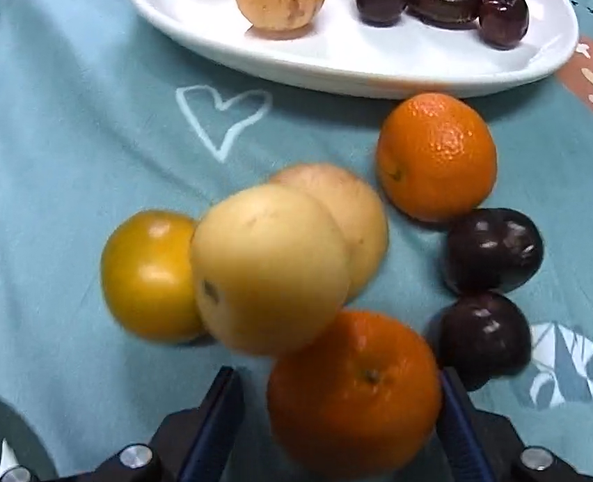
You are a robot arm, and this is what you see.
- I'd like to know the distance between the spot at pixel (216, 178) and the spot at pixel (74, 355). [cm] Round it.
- 8 centimetres.
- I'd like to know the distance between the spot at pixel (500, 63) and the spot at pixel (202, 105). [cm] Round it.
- 15 centimetres.
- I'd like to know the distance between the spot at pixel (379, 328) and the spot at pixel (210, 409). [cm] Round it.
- 5 centimetres.
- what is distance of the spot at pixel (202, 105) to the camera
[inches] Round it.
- 7 inches.
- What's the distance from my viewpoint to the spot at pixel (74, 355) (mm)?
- 124 millimetres.
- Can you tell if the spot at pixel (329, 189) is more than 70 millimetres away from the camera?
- Yes.
